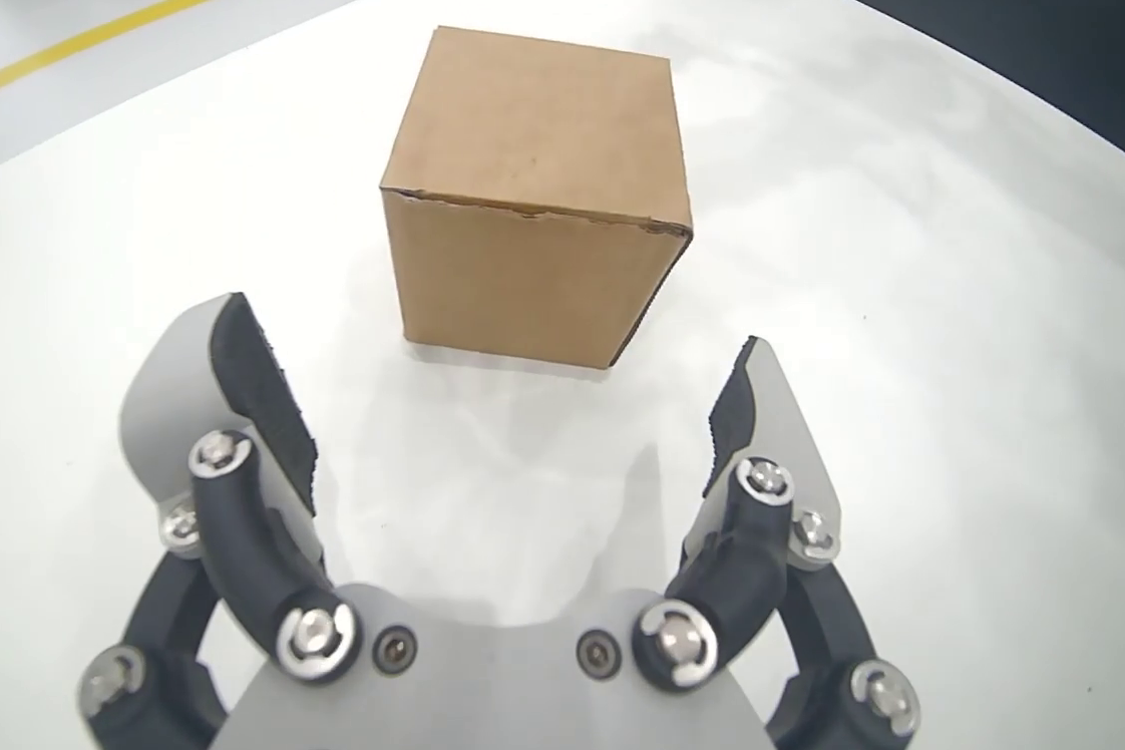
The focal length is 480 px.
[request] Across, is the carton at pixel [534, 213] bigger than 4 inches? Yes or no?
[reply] no
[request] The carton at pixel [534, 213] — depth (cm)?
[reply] Around 12.5 centimetres.
